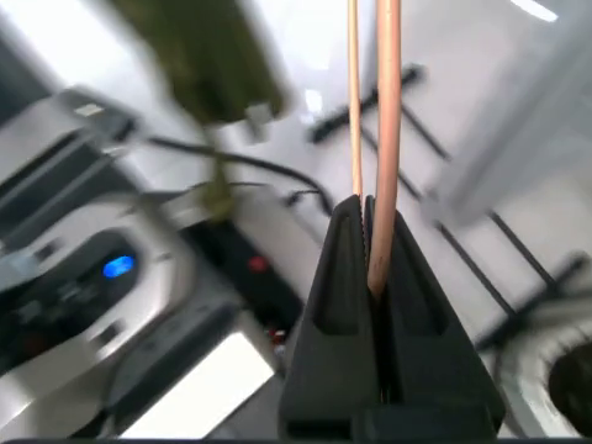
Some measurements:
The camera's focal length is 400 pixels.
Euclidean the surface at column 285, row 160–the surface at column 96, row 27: 73.3 cm
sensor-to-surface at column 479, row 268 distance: 104.8 cm
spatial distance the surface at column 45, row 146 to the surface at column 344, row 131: 86.3 cm
